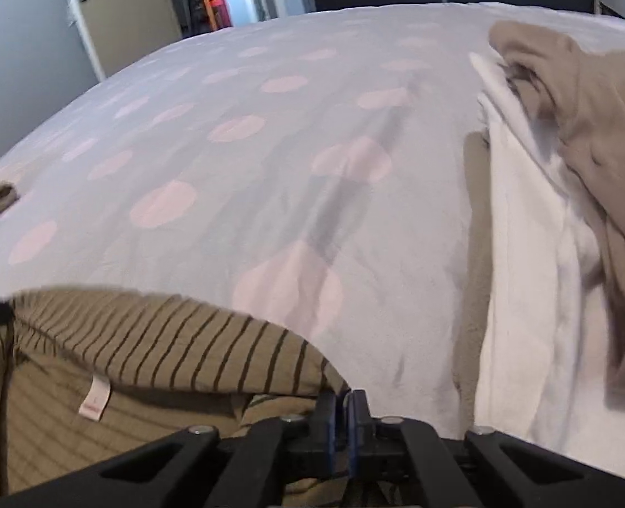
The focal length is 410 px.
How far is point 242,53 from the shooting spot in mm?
810

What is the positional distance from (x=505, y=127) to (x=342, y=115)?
0.269 m

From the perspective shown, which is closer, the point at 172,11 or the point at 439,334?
the point at 439,334

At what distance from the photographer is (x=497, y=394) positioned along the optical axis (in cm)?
10.0

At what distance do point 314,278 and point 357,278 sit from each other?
0.026 meters

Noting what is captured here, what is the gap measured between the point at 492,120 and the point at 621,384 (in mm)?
153

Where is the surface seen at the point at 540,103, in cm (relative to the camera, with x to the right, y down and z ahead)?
(8.8, -6.2, 13.8)

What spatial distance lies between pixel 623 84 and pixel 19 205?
26.51 inches

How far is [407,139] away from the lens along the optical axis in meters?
0.356

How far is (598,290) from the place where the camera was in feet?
0.287

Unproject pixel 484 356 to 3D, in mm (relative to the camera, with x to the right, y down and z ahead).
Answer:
(51, 30, 112)

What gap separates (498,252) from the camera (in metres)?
0.133

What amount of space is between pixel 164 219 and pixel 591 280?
32.3 centimetres

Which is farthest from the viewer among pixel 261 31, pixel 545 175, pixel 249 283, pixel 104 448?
pixel 261 31

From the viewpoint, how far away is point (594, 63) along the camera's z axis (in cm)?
14.9

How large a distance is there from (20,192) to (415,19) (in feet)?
2.804

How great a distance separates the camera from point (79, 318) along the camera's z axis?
0.675ft

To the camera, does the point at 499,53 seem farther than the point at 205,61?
No

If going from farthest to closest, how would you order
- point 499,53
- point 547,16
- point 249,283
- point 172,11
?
point 172,11, point 547,16, point 249,283, point 499,53

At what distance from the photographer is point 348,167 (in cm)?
33.6

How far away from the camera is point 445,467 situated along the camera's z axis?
0.067m

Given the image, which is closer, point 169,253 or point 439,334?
point 439,334

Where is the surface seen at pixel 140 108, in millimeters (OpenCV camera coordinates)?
(-314, -269, 673)
